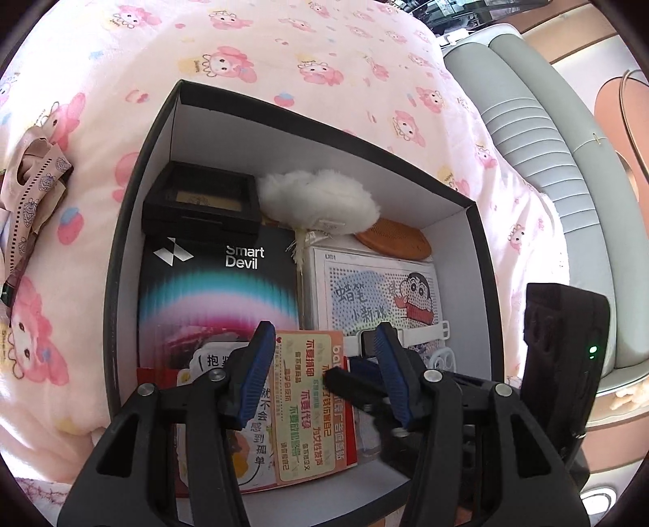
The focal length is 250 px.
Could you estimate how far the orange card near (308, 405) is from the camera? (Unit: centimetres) 14 centimetres.
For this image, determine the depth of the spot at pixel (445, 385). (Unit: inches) 3 inches.
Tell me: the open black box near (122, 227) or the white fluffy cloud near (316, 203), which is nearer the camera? The open black box.
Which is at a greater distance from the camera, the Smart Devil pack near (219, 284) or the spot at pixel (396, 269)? The spot at pixel (396, 269).
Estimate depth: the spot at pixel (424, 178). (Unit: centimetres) 19 centimetres.
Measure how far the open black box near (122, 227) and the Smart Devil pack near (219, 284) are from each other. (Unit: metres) 0.08 metres.
